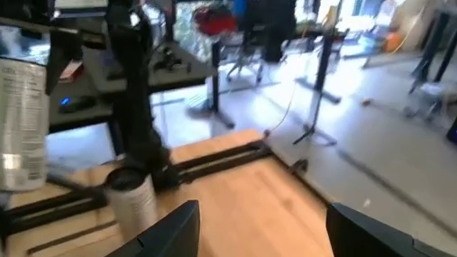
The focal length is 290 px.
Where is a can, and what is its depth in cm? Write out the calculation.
Position in the image: (128, 186)
Endpoints: (112, 208), (154, 192)
Apparent size = √((154 - 112)² + (208 - 192)²) = 45 px
Physical size ≈ 5.7 cm
Distance = focal length × physical size / apparent size = 290 × 5.7 / 45 = 36.7 cm
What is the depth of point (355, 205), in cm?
208.8
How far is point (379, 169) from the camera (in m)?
2.461
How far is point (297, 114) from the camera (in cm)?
319.5
